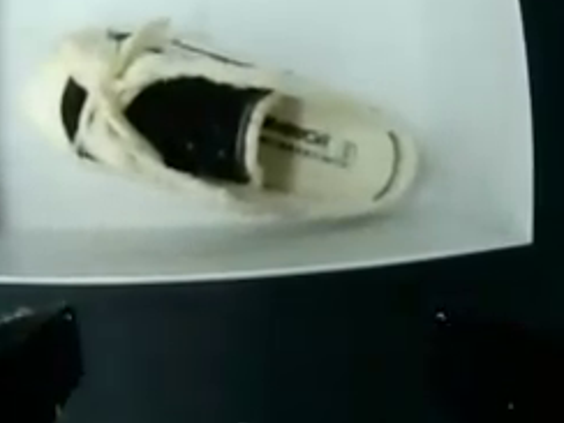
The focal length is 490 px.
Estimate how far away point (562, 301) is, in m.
0.35
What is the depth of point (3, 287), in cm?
34.4
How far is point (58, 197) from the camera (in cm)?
34.4
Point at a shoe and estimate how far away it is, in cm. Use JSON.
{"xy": [162, 109], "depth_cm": 27.8}
